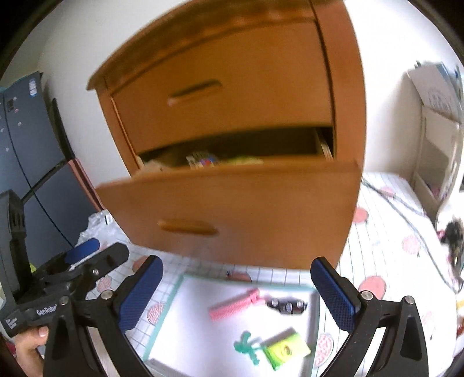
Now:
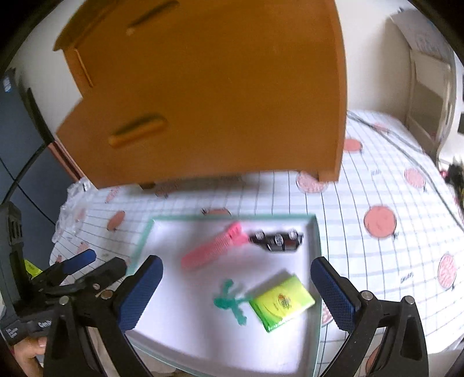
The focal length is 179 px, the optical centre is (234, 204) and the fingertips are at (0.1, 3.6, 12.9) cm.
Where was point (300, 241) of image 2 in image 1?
[304, 308]
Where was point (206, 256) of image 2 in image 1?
[230, 312]
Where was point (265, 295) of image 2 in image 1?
[275, 346]
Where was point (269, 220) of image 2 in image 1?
[283, 288]
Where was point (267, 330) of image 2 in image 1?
[274, 369]
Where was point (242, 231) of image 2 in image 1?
[260, 296]
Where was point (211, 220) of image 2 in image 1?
[235, 283]
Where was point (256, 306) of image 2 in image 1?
[267, 352]
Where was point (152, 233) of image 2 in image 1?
[182, 286]
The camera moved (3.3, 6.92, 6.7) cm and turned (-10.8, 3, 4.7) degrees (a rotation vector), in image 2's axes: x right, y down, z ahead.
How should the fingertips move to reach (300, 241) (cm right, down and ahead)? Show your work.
In image 1: (304, 308)
Lens distortion: too large to triangulate
Depth ≈ 21.7 cm
Right of the camera ≈ 8.4 cm
Down from the camera ≈ 4.8 cm
Offset = (right, down, depth) - fingertips = (8.4, 4.8, 21.7) - (0.1, 3.6, 12.9) = (8.3, 1.2, 8.8) cm
Would closing now pinch that exact spot? no
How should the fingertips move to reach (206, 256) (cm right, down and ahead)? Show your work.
In image 1: (230, 312)
Lens distortion: too large to triangulate
Depth ≈ 25.0 cm
Right of the camera ≈ -4.1 cm
Down from the camera ≈ 7.5 cm
Offset = (right, down, depth) - fingertips = (-4.1, 7.5, 25.0) - (0.1, 3.6, 12.9) = (-4.2, 3.9, 12.1) cm
Would closing now pinch that exact spot? no
